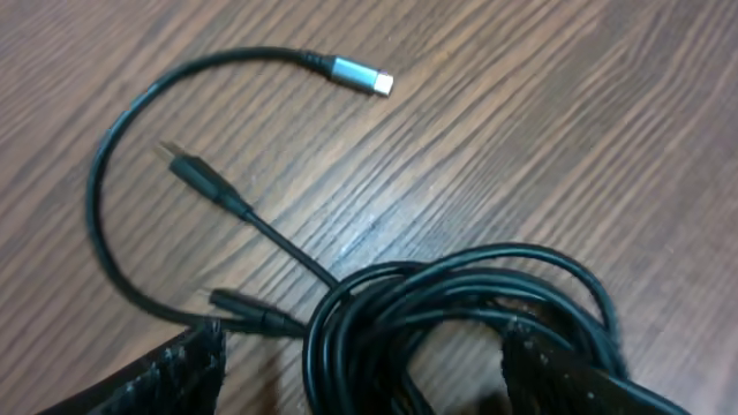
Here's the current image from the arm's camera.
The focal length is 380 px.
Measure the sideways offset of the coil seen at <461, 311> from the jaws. 1.3 inches right, roughly.
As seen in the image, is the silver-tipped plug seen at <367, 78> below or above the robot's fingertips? In the image, the silver-tipped plug seen at <367, 78> is above the robot's fingertips.
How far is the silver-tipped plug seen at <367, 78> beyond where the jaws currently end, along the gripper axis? 4.2 inches or so.
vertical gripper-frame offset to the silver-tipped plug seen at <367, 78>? That's 2.0 inches up, gripper frame.
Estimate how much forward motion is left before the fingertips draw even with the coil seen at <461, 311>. 1.1 inches forward.
